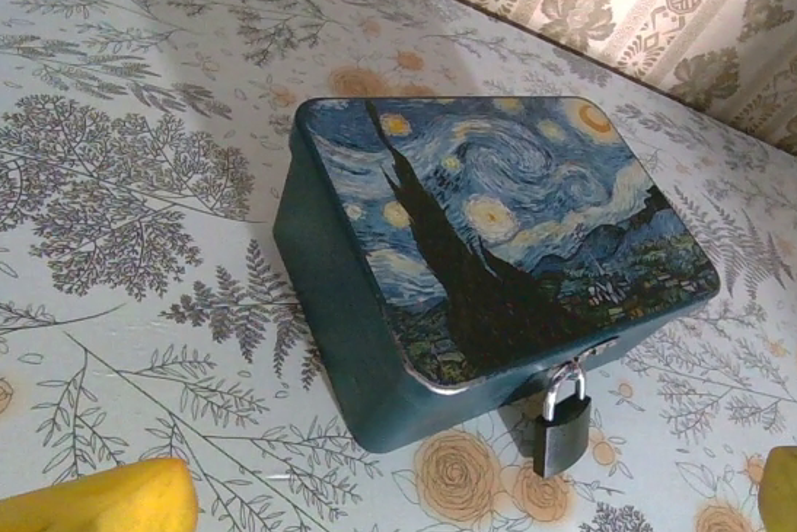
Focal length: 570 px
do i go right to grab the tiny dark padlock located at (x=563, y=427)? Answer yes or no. Yes.
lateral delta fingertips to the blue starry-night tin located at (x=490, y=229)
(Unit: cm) 0.7 to the right
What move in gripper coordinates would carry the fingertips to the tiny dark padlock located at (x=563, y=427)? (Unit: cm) 4.0 to the right, 9.5 down, 12.2 forward
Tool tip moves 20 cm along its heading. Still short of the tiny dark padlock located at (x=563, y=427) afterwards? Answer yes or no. No.
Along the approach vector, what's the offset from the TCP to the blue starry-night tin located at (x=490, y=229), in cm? 14.0
